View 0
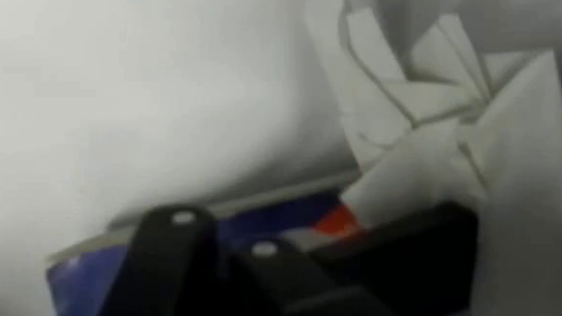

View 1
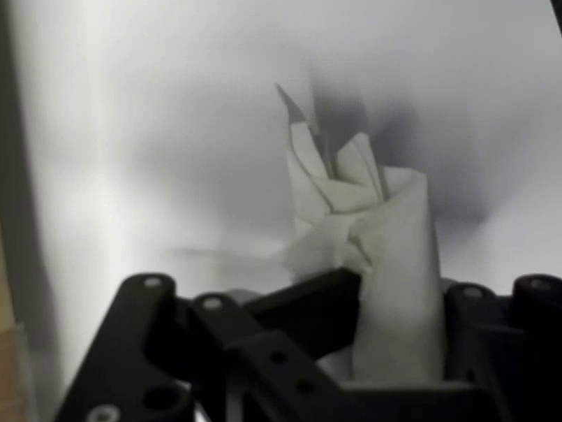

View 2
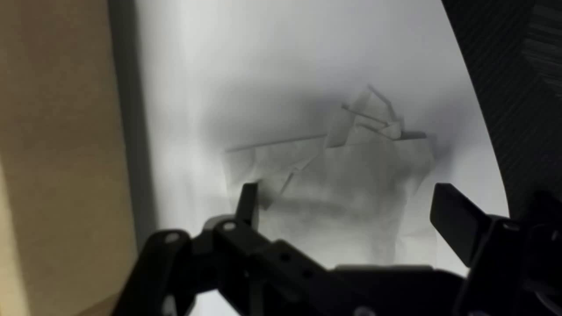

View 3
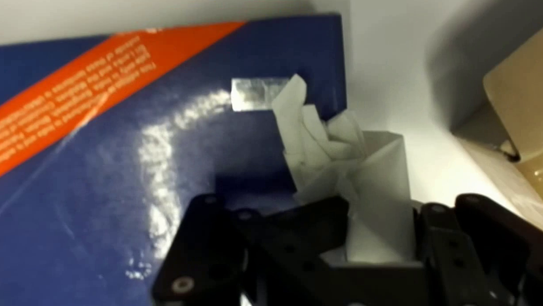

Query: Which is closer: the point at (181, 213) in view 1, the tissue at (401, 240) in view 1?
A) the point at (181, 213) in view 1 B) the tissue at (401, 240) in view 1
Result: B) the tissue at (401, 240) in view 1
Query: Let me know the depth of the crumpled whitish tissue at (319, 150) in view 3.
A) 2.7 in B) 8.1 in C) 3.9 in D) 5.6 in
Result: D) 5.6 in
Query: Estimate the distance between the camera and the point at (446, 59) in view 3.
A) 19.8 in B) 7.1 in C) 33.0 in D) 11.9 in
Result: B) 7.1 in
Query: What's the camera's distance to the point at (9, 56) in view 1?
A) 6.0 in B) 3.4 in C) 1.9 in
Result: A) 6.0 in
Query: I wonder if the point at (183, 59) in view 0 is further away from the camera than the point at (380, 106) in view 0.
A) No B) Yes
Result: B) Yes
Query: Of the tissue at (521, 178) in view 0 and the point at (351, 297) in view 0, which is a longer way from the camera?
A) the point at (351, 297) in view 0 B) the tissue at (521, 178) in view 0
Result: B) the tissue at (521, 178) in view 0
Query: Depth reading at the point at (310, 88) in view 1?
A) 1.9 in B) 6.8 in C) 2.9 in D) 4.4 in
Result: B) 6.8 in
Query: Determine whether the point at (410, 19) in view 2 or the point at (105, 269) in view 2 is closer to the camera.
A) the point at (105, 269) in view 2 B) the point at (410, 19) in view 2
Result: A) the point at (105, 269) in view 2
